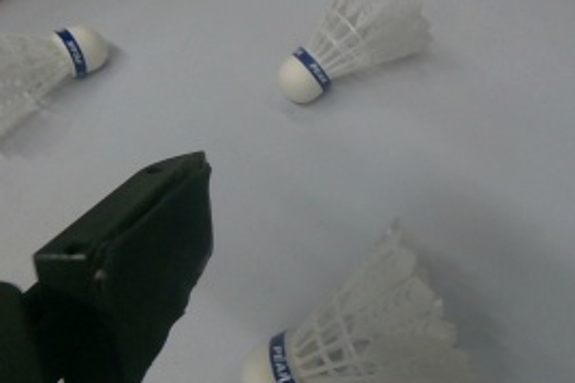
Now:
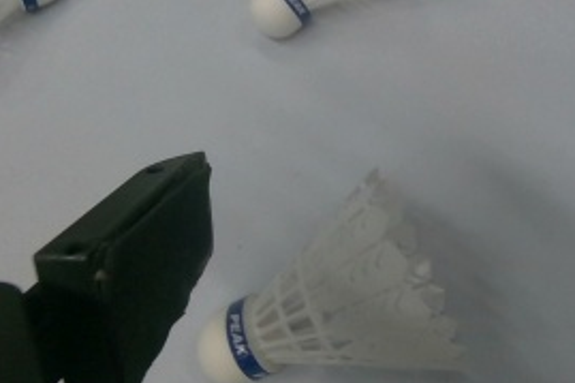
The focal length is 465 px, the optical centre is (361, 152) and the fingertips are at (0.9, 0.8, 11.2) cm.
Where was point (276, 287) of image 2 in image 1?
[315, 321]
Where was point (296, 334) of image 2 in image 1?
[333, 362]
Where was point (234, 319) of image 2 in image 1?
[276, 350]
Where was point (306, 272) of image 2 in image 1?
[342, 306]
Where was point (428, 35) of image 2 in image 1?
[433, 101]
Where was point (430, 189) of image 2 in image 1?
[440, 237]
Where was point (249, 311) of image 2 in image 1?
[289, 343]
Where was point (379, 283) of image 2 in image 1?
[408, 313]
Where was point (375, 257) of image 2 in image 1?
[405, 291]
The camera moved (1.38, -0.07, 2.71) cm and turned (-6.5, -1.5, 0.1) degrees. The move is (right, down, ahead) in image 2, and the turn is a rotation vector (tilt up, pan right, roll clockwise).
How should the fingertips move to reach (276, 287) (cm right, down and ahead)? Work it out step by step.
In image 1: (315, 321)
Lens distortion: small
Corrected for the turn = (315, 321) rotated by (6.5, 1.5, -0.1) degrees = (329, 263)
Disparity in x = 329 - 276 = 53 px
Pixels from centre = 329 - 361 = -32 px
Depth = (focal length * move right - pixels from centre * move ahead) / disparity = (465 * 1.38 - (-32) * 2.71) / 53 = (641.7 - (-86.72)) / 53 = 728.42 / 53 = 13.7 cm
Right of the camera = (x - centre x) * depth / focal length = (276 - 361) * 13.7 / 465 = -2.5 cm
Down from the camera = (y - centre y) * depth / focal length = (287 - 152) * 13.7 / 465 = 4.0 cm
From the fingertips = (right, down, depth) - fingertips = (-2.5, 4.0, 13.7) - (0.9, 0.8, 11.2) = (-3.4, 3.2, 2.5) cm
If I closed now, would that point be between the fingertips? no
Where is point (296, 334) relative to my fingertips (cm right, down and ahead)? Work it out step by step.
In image 1: (333, 362)
Lens distortion: small
Corrected for the turn = (333, 362) rotated by (6.5, 1.5, -0.1) degrees = (346, 301)
Disparity in x = 346 - 296 = 50 px
Pixels from centre = 346 - 361 = -15 px
Depth = (focal length * move right - pixels from centre * move ahead) / disparity = (465 * 1.38 - (-15) * 2.71) / 50 = (641.7 - (-40.65)) / 50 = 682.35 / 50 = 13.6 cm
Right of the camera = (x - centre x) * depth / focal length = (296 - 361) * 13.6 / 465 = -1.9 cm
Down from the camera = (y - centre y) * depth / focal length = (334 - 152) * 13.6 / 465 = 5.3 cm
From the fingertips = (right, down, depth) - fingertips = (-1.9, 5.3, 13.6) - (0.9, 0.8, 11.2) = (-2.8, 4.5, 2.4) cm
If I closed now, would that point be between the fingertips? no
